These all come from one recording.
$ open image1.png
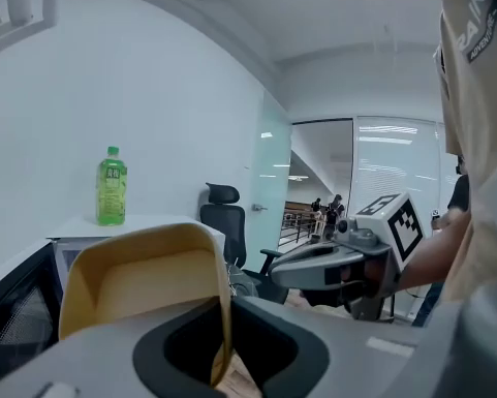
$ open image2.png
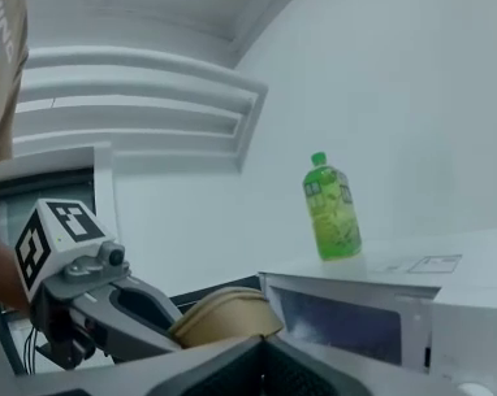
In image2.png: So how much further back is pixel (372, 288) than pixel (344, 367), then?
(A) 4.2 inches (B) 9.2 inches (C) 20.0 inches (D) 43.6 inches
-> (A)
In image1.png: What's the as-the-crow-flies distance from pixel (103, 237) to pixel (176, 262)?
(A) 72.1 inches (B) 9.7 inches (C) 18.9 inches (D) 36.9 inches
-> (B)
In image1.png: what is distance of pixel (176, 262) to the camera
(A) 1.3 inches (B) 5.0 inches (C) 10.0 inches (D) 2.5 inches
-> (B)
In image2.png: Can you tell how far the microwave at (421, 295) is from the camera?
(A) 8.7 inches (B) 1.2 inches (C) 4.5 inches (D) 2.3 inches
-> (C)
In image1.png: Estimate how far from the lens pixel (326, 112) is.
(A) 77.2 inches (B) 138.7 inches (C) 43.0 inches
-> (A)
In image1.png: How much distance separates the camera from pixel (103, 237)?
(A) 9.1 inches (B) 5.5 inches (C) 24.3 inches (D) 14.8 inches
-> (A)
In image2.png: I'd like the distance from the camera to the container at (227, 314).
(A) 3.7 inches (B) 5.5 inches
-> (B)
